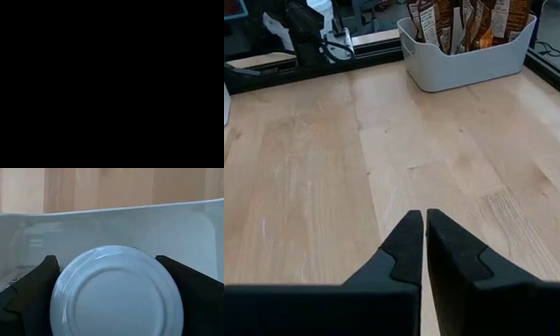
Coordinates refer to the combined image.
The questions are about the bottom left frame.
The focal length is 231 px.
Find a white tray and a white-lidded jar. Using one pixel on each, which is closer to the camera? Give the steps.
White tray: pixel (89, 221), depth ≈ 19.7 cm
White-lidded jar: pixel (117, 304), depth ≈ 7.3 cm
Depths: 7.3 < 19.7
Closer: white-lidded jar
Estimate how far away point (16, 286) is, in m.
0.073
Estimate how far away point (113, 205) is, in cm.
19.6
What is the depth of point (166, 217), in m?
0.197
